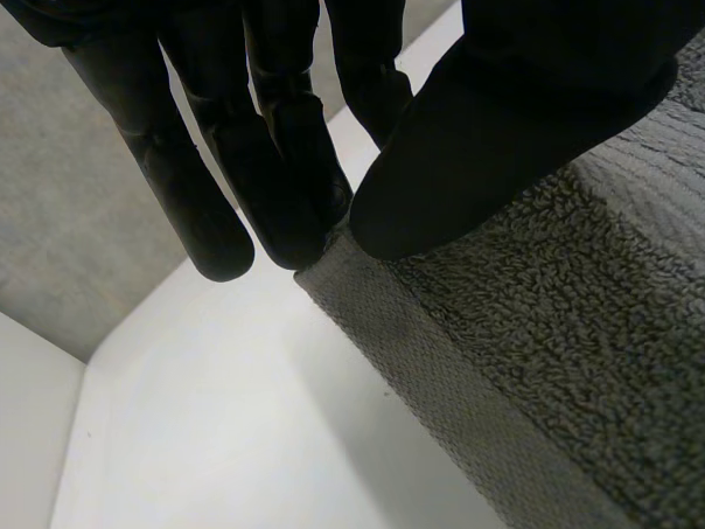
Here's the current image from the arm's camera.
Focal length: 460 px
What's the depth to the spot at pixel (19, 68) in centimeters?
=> 49.7 centimetres
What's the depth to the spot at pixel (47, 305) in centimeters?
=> 58.0 centimetres
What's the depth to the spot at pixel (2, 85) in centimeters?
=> 49.6 centimetres
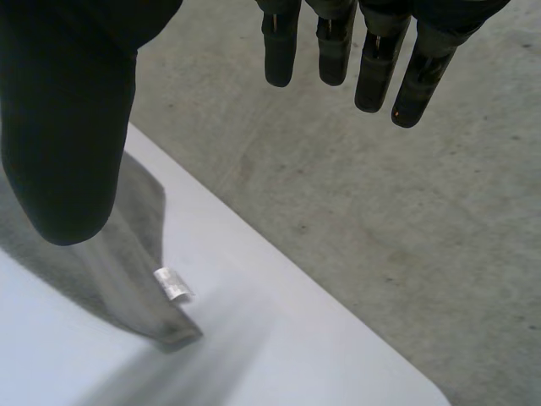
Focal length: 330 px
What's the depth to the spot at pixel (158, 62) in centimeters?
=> 78.1 centimetres
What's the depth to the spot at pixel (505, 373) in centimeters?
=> 61.7 centimetres
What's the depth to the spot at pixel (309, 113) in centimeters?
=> 67.3 centimetres
